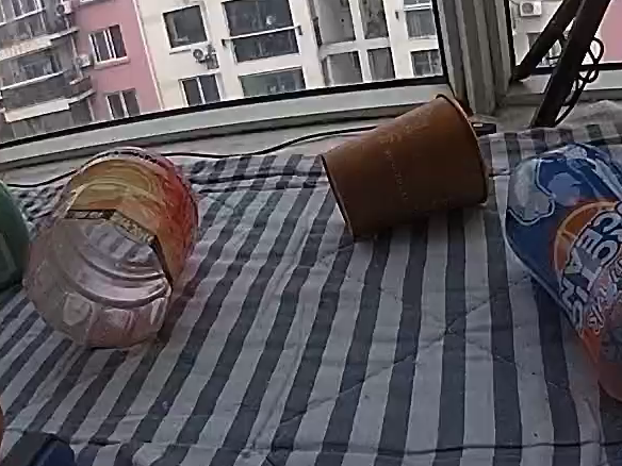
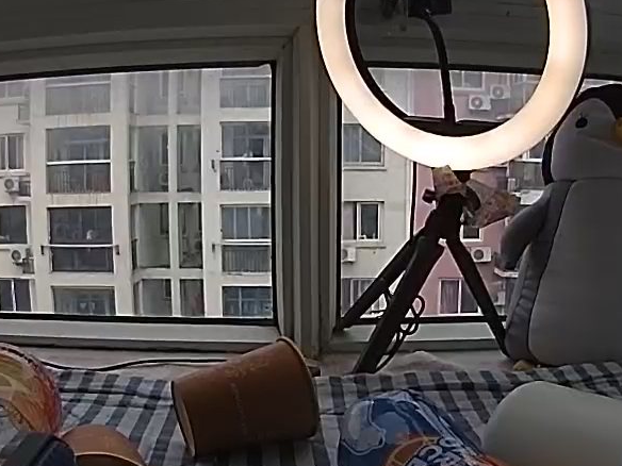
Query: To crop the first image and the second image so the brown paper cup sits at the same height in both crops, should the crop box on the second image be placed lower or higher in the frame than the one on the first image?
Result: lower
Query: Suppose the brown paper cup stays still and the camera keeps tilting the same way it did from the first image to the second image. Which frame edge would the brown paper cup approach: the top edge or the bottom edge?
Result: the bottom edge
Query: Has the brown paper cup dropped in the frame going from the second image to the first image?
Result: no
